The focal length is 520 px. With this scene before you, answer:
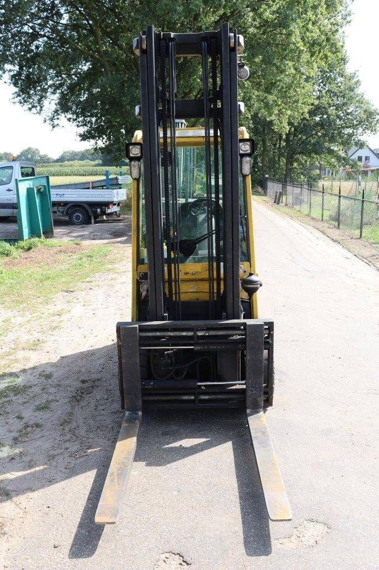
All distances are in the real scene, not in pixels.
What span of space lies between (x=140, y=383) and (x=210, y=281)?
46.3 inches

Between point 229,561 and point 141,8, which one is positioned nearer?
point 229,561

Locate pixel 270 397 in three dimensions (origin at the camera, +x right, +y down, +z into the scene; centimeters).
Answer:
(78, 108, 499)

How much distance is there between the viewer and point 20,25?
18.9 m

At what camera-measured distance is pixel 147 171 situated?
15.3 ft

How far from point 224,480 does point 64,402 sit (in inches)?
92.7

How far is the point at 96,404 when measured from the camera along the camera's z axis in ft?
18.7

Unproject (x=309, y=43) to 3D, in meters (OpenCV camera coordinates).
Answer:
(4.69, -9.39, 20.19)

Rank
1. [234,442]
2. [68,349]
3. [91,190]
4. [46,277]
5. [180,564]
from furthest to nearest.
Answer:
[91,190] → [46,277] → [68,349] → [234,442] → [180,564]

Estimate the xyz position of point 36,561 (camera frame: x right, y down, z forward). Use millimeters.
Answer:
(-988, 1788, 3357)

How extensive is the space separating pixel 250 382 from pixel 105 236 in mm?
14103

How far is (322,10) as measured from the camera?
19.2 meters

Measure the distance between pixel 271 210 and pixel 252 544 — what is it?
2520 centimetres

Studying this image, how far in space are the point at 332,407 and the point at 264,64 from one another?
53.6 feet

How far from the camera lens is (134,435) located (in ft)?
14.9

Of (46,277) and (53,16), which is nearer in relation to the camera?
(46,277)

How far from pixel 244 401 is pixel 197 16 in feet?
53.5

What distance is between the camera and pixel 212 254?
4.96m

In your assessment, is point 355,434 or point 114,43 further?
point 114,43

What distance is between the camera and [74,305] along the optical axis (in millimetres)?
9703

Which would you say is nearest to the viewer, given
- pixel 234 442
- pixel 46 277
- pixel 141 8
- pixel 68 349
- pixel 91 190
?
pixel 234 442

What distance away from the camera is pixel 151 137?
15.1 feet

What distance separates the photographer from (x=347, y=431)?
4969 mm
